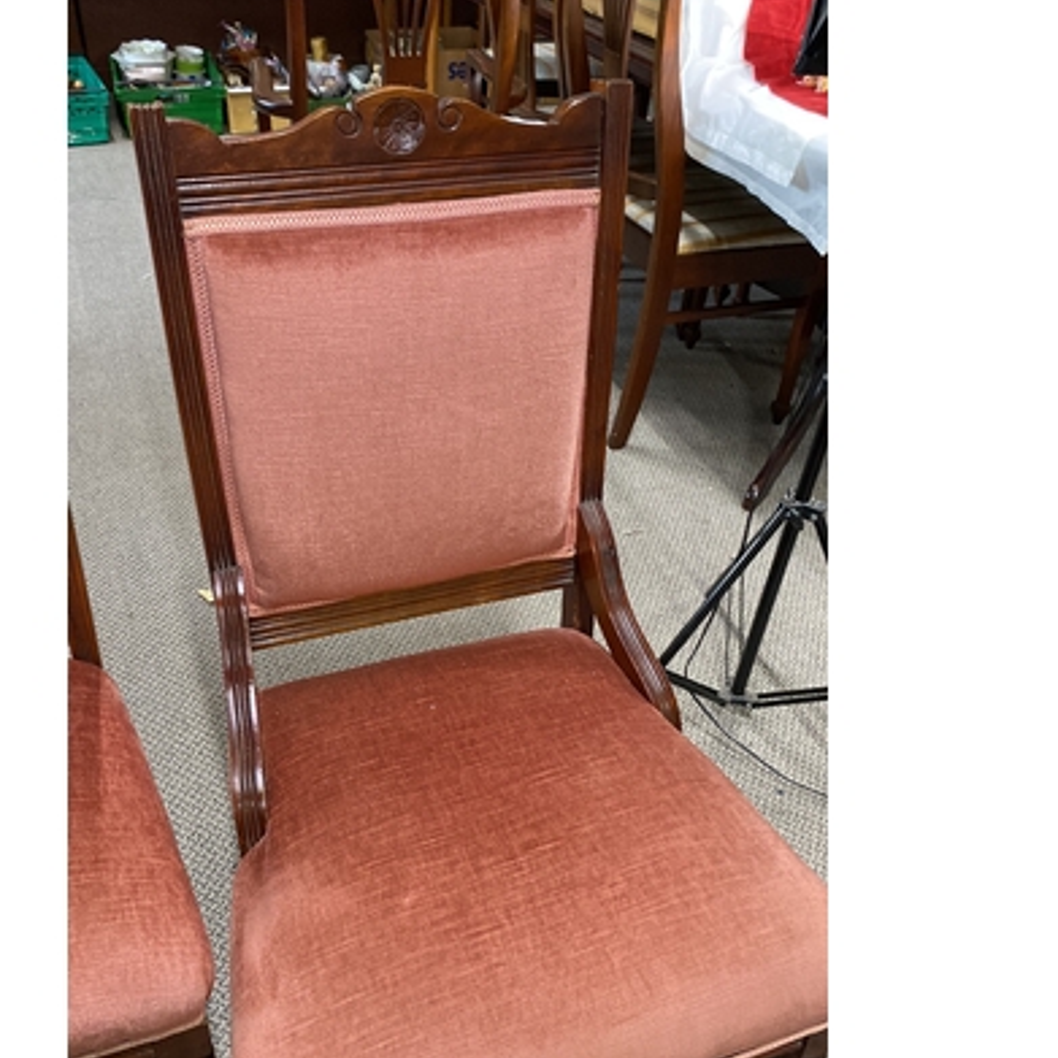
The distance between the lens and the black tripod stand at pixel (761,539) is 167 cm.
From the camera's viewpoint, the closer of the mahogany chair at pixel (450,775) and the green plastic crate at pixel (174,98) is the mahogany chair.
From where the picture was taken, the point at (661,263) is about 248 cm away.
